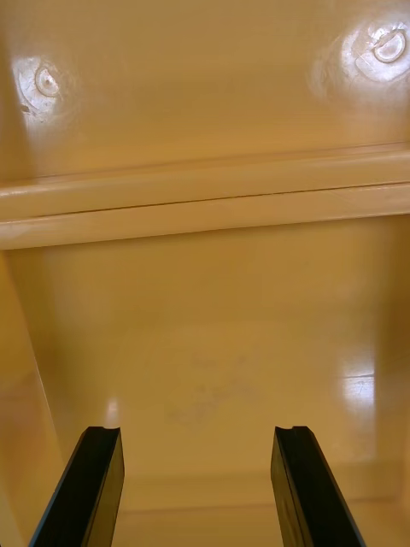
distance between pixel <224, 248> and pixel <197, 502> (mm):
240
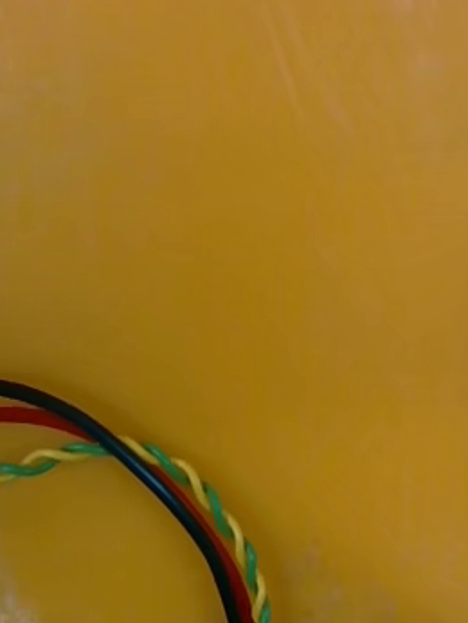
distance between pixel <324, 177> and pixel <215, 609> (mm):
60
